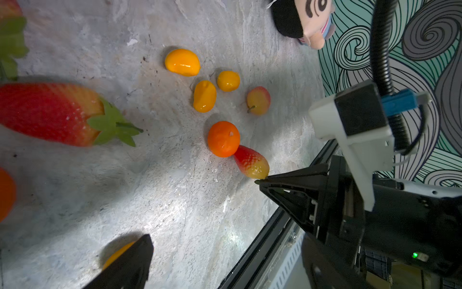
Any idea how wide the red-yellow fruit near column 259, row 100 is?
(a) 3.2 inches (b) 1.5 inches
b
How far away does the red-yellow fruit near column 259, row 100 sit from the point where this was shot?
(a) 2.3 inches (b) 4.6 inches (c) 1.1 inches (d) 9.6 inches
d
Depth to the bigger leafy strawberry near column 50, row 114, please.
(a) 3.9 inches (b) 8.4 inches (c) 5.8 inches
a
